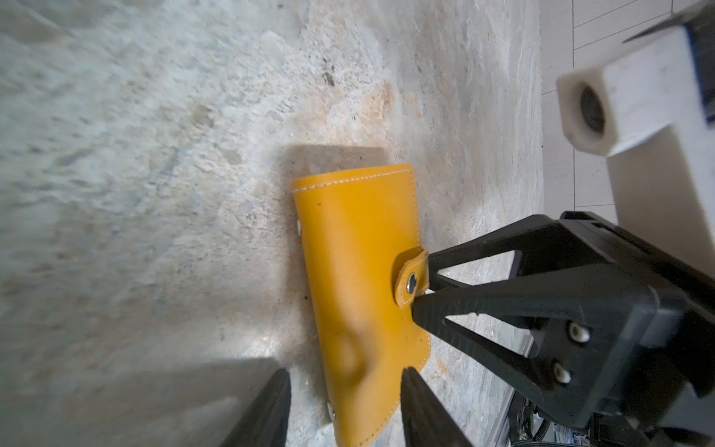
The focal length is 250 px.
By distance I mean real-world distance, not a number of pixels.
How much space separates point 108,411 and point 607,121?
0.173 metres

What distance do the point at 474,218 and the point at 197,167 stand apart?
0.243 m

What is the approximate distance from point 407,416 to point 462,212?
0.182 metres

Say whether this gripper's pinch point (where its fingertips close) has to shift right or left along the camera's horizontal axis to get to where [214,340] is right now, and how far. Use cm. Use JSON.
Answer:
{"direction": "left", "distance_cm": 4.1}

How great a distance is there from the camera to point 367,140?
132mm

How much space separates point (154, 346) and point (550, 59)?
2.573 feet

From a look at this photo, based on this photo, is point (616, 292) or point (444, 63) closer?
point (616, 292)

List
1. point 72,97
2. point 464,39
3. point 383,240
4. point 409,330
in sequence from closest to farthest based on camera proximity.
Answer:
1. point 72,97
2. point 383,240
3. point 409,330
4. point 464,39

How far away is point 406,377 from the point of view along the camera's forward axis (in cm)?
8.5

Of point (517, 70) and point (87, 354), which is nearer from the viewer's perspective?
point (87, 354)

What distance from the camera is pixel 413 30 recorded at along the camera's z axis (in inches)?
6.46

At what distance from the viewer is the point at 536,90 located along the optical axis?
0.469 m

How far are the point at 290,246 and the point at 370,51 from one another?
0.355 ft

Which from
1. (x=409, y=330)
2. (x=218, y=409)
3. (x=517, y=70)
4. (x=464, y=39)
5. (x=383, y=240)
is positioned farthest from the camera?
(x=517, y=70)

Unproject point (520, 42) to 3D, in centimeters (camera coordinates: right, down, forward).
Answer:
(26.1, -27.1, 37.0)

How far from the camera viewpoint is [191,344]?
3.00 inches

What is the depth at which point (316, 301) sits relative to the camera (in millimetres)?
96

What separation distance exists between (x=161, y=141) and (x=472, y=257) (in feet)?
0.498

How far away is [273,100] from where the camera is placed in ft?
0.310

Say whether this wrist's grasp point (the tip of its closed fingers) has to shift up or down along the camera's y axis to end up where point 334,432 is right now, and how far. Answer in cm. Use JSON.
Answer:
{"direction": "down", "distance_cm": 2.6}

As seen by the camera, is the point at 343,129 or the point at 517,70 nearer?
the point at 343,129

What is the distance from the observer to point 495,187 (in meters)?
0.291

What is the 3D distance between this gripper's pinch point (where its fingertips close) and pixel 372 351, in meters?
0.019

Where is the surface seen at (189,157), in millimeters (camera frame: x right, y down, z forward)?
(-47, -23, 76)

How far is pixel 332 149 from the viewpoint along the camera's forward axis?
0.378ft

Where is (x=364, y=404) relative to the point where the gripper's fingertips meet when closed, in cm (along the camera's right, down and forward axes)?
(0.9, 1.4, 0.9)

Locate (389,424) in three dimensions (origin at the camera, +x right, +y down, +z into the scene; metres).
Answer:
(0.027, 0.103, 0.148)
